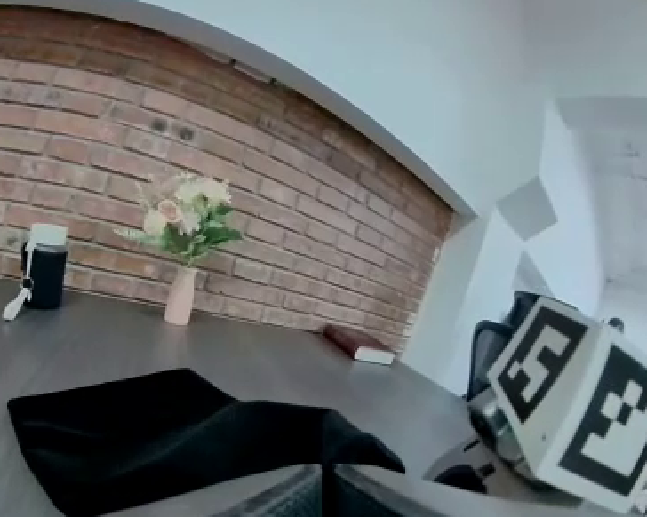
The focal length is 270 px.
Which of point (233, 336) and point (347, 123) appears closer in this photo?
point (233, 336)

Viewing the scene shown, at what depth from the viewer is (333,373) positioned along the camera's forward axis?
0.56m

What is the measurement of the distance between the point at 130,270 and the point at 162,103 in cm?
43.2

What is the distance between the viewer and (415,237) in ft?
3.60

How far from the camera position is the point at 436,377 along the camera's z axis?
0.99 m

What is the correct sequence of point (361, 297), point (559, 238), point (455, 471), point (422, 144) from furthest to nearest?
point (559, 238)
point (361, 297)
point (422, 144)
point (455, 471)

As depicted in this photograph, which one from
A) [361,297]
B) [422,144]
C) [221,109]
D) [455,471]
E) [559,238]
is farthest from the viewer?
[559,238]

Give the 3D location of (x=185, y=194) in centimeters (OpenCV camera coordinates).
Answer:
(-24.7, -12.5, 46.8)

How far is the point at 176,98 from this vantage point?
0.62 metres

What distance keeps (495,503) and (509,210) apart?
51.64 inches

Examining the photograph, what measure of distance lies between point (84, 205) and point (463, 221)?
133.4cm

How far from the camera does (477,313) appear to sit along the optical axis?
107.0cm

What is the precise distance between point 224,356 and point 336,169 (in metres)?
0.67

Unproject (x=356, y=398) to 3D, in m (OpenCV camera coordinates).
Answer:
(0.065, 0.264, 0.457)

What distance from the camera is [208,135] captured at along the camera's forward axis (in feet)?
2.23

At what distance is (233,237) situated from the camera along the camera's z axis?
0.65 m

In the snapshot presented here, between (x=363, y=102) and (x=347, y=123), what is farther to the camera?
(x=347, y=123)

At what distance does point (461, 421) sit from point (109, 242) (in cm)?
94.3

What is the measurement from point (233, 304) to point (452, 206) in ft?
3.17

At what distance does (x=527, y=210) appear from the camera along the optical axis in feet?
3.50

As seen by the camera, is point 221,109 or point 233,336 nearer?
point 233,336

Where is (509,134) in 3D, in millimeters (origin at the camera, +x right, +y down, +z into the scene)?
(799, -588, 1051)

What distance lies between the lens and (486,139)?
3.435 feet
